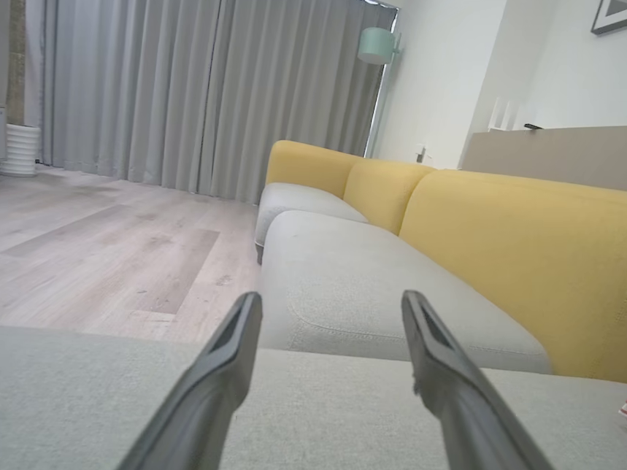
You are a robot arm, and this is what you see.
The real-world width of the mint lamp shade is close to 30 cm.
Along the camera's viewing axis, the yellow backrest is 80 cm out.
